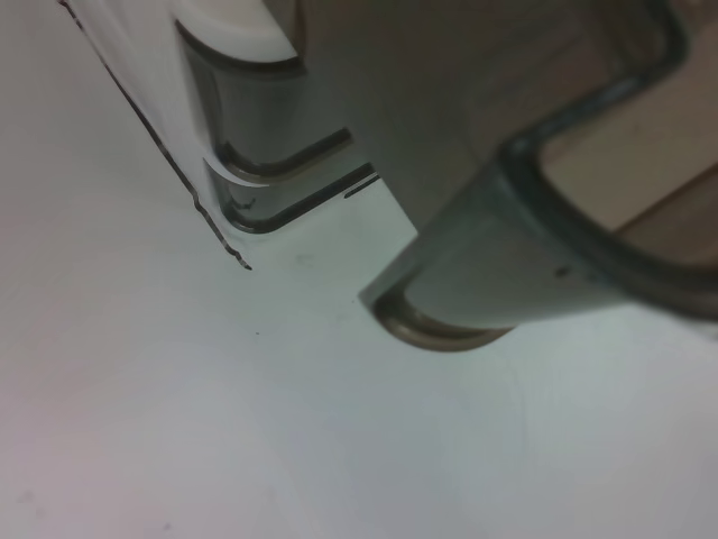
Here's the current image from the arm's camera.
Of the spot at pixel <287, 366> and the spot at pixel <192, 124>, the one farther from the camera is the spot at pixel <287, 366>.
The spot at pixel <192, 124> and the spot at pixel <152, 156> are 5.1 inches apart.
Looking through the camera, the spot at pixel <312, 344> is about 12.2 inches away.
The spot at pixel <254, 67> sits 5.3 inches from the camera.
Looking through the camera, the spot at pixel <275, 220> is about 11.6 inches away.
